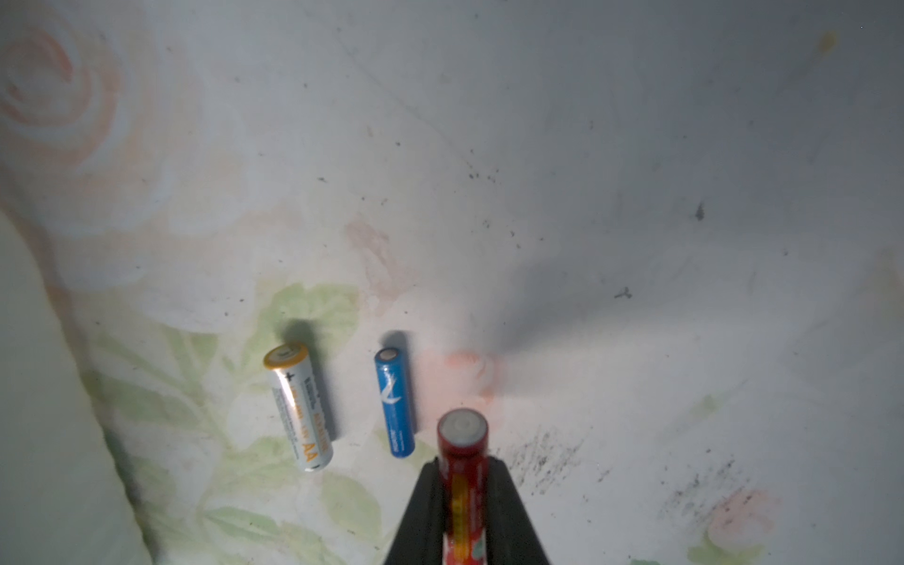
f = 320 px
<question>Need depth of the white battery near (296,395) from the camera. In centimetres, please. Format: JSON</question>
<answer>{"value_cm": 11.2}</answer>
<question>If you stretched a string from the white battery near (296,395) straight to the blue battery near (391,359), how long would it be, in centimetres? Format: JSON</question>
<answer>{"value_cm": 3.6}</answer>
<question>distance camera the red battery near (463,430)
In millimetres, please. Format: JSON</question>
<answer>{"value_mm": 83}</answer>
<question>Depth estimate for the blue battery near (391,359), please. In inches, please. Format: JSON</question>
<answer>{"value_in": 4.4}</answer>
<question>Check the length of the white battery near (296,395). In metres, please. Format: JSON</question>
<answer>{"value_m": 0.050}</answer>
